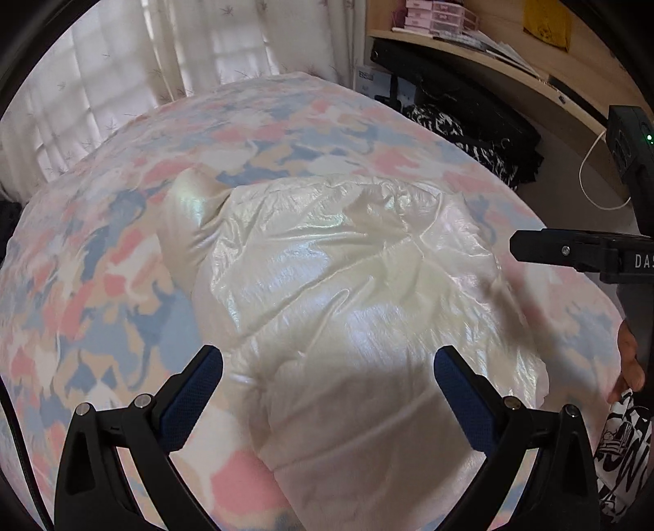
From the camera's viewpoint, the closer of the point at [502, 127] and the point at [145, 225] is the point at [145, 225].
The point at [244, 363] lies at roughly 17.4 cm from the camera.
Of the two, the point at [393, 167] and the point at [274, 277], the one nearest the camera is the point at [274, 277].
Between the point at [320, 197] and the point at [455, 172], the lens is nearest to the point at [320, 197].
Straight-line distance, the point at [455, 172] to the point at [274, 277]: 42.6 cm.
